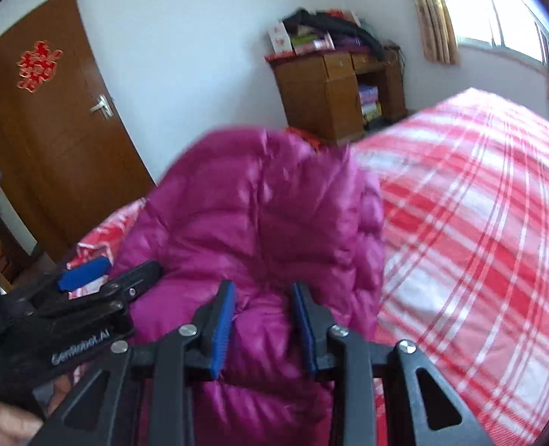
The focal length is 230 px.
Are the camera and the spot at pixel <346, 50> separated by more than 1.9 feet? Yes or no?
Answer: Yes
Find the distance between the spot at pixel <346, 62> and the camera. In feet, please.
Answer: About 3.9 feet
Check: the spot at pixel <116, 190> nearer than 10 feet to camera? Yes or no?
Answer: Yes
What distance is the spot at pixel <412, 129> from the camera at (feet)?
Answer: About 1.4 feet
Has the spot at pixel <323, 181> got more than 0.2 feet of space between it and the camera? Yes or no?
Answer: Yes
What's the distance between the spot at pixel <346, 62> and the spot at pixel <412, 129> (feet)?
Answer: About 3.9 feet
Is the spot at pixel <434, 96> less than 10 feet out from the lens? Yes or no?
Answer: Yes
What's the depth of the spot at pixel <337, 140> in this frame (feet)?
Answer: About 4.9 feet
